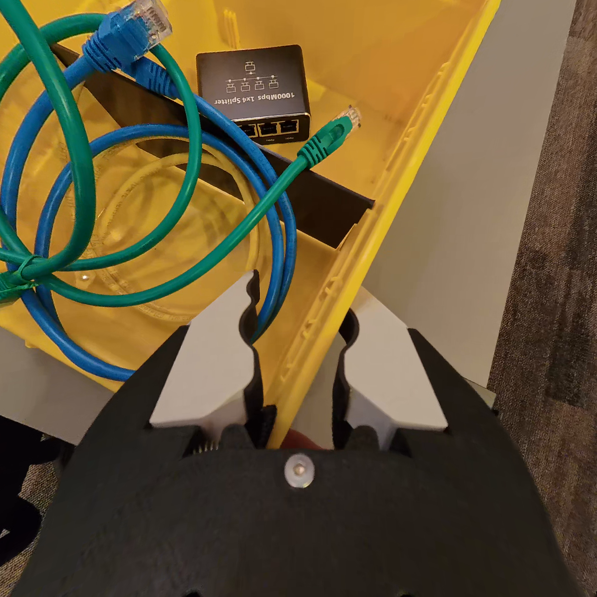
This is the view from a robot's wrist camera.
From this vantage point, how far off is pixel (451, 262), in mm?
201
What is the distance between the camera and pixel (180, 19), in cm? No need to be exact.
19
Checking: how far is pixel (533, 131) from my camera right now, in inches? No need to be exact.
9
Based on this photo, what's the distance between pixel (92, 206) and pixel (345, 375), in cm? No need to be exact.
11
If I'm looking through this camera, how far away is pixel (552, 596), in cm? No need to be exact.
4
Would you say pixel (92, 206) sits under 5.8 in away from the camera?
Yep
